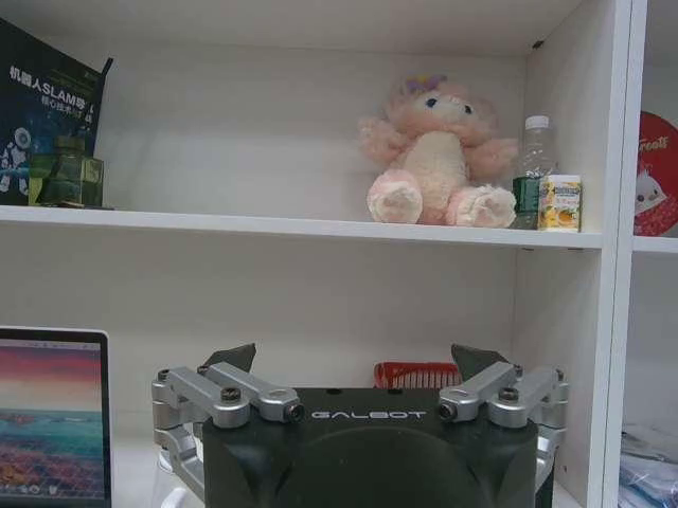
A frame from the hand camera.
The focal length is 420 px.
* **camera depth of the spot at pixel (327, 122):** 29.1 inches.
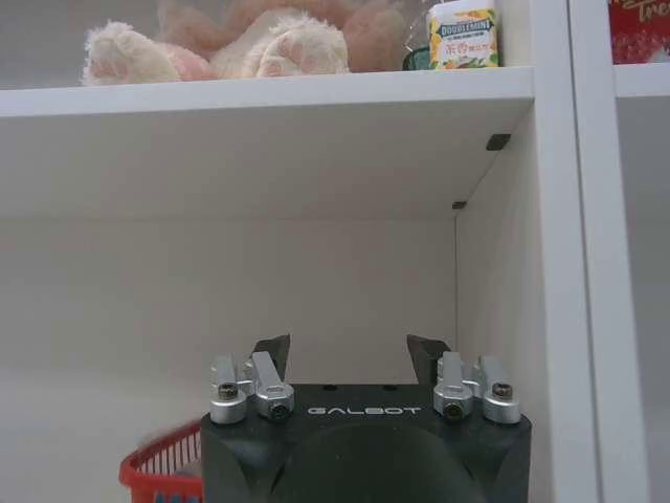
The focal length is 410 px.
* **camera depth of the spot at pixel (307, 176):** 12.8 inches.
